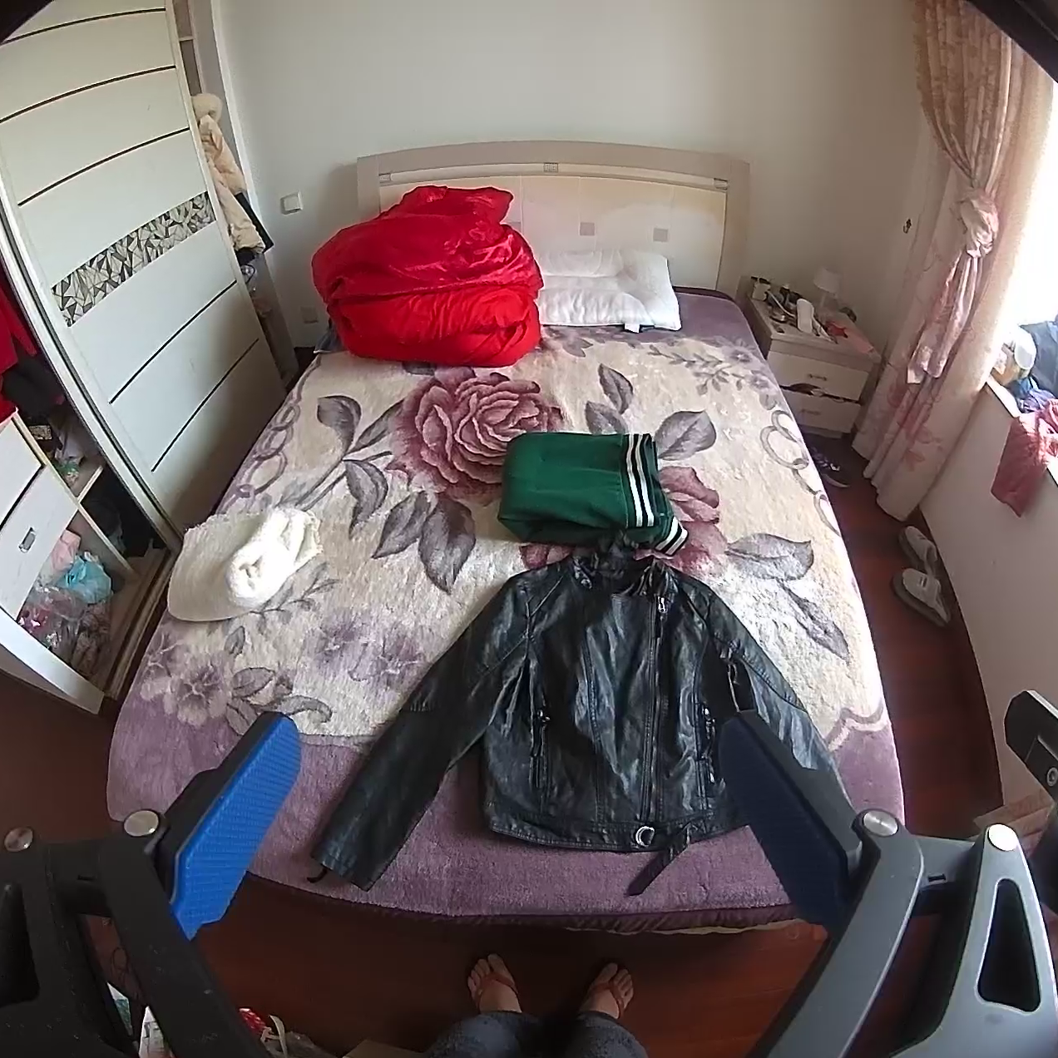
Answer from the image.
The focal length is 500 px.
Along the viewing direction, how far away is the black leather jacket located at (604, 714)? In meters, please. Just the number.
0.846
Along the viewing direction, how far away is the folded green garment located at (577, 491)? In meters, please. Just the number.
1.110
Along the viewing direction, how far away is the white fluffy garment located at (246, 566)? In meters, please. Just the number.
0.983
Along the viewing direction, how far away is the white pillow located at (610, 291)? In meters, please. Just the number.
1.761
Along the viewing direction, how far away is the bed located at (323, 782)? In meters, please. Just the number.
0.803
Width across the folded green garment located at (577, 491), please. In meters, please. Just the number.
0.381
